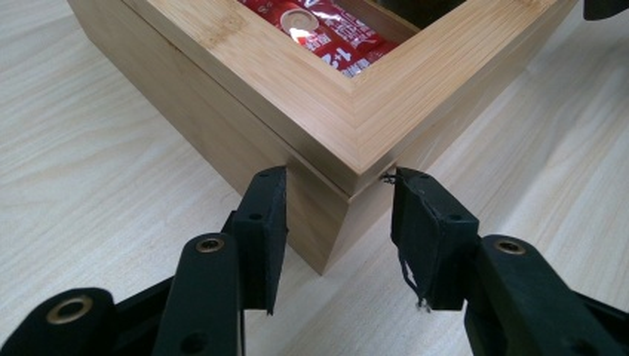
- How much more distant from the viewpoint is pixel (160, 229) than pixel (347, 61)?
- approx. 3.4 cm
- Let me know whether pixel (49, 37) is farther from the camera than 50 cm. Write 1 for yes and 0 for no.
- 0
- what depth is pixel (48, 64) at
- approx. 20.8 cm
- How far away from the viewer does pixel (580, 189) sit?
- approx. 18.8 cm
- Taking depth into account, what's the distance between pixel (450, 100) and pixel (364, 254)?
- approx. 8.9 cm
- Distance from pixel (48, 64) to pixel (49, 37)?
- approx. 2.9 cm
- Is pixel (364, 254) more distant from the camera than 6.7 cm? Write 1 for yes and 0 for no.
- 1
